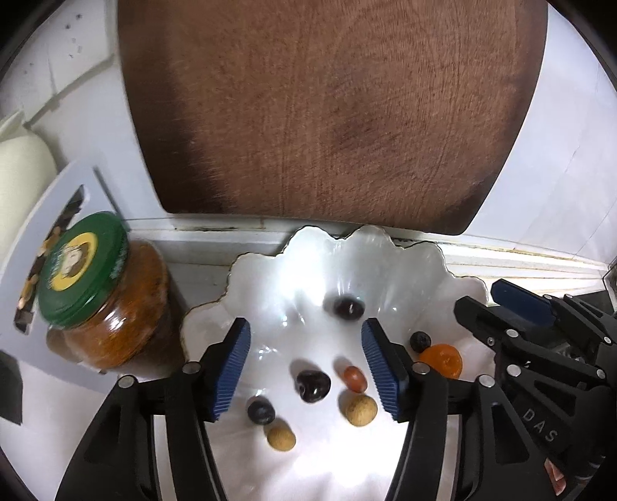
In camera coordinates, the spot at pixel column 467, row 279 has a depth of 18.9 centimeters.
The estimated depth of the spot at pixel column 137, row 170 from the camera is 17.1 centimeters.
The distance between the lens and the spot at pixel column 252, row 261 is 18.6 centimeters.
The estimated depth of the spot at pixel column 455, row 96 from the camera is 9.1 centimeters.
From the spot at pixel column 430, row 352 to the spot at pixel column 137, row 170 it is 31.6 centimeters.
